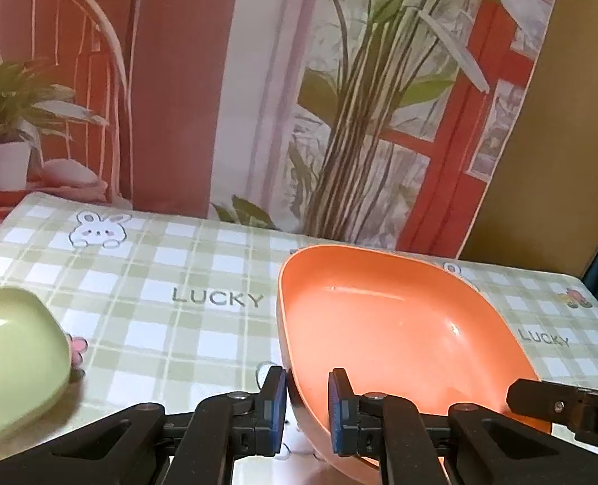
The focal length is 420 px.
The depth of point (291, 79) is 44.8 cm.
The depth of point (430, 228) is 58.0 cm.
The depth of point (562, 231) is 59.3 cm.
